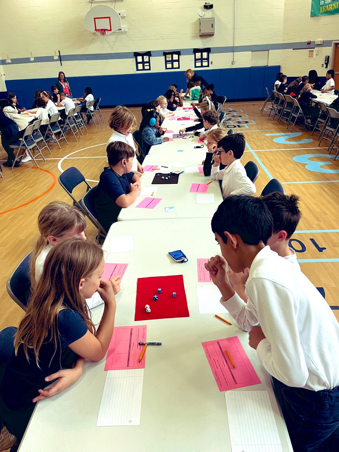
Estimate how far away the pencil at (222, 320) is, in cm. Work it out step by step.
Opposite edges: (214, 315), (231, 324)
True size across the view ≈ 9.8 cm
Size in pixels = √((231 − 214)² + (324 − 315)²) = 19 px
Focal length ≈ 330 px
Distance from the camera = focal length × true size ÷ size in pixels = 330 × 9.8 ÷ 19 = 170.2 cm
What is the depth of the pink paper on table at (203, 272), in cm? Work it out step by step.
Opposite edges: (203, 258), (204, 282)
True size across the view ≈ 14.8 cm
Size in pixels = √((204 − 203)² + (282 − 258)²) = 24 px
Distance from the camera = focal length × true size ÷ size in pixels = 330 × 14.8 ÷ 24 = 203.5 cm
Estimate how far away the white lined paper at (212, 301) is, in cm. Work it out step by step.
Opposite edges: (198, 310), (227, 311)
True size across the view ≈ 15.6 cm
Size in pixels = √((227 − 198)² + (311 − 310)²) = 29 px
Distance from the camera = focal length × true size ÷ size in pixels = 330 × 15.6 ÷ 29 = 177.5 cm
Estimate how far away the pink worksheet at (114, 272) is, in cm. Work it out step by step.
Opposite edges: (102, 278), (127, 263)
True size across the view ≈ 18.2 cm
Size in pixels = √((127 − 102)² + (278 − 263)²) = 29 px
Distance from the camera = focal length × true size ÷ size in pixels = 330 × 18.2 ÷ 29 = 207.1 cm
